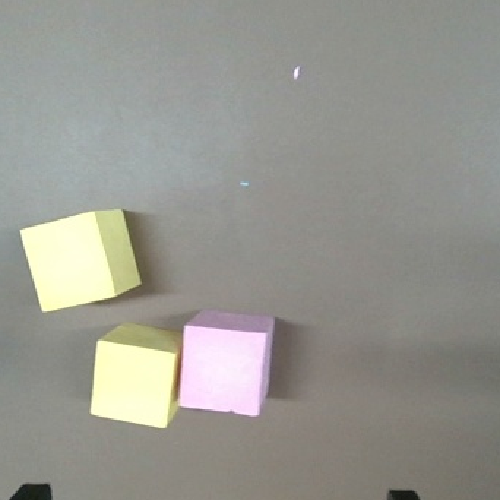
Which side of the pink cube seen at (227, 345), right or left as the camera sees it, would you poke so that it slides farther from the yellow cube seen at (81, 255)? Left.
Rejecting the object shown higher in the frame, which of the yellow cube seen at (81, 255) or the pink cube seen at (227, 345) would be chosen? The pink cube.
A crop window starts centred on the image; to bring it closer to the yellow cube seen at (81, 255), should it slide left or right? Left.
